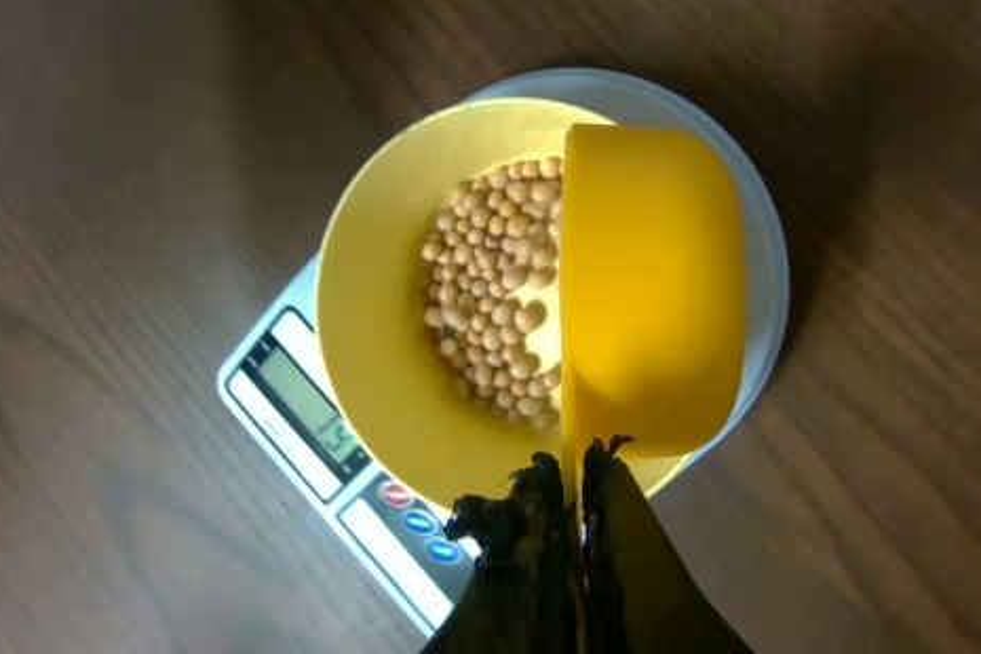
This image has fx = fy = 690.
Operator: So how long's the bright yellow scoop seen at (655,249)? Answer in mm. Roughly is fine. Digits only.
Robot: 58
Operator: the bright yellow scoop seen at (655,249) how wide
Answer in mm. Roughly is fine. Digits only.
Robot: 33
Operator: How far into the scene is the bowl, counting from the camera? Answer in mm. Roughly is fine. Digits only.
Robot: 213
